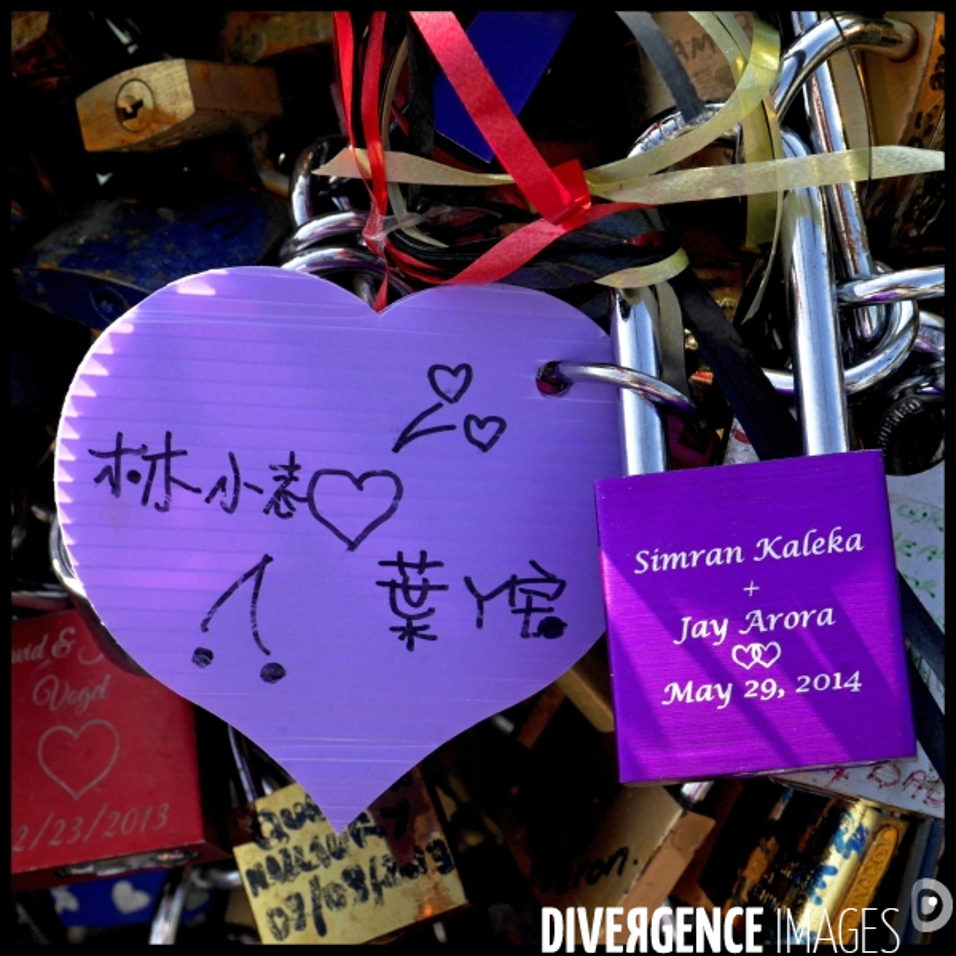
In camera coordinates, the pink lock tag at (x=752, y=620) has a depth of 0.195 meters.
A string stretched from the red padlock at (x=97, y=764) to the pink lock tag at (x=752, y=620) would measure 0.121 meters.
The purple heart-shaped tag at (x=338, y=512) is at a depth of 0.213 meters.
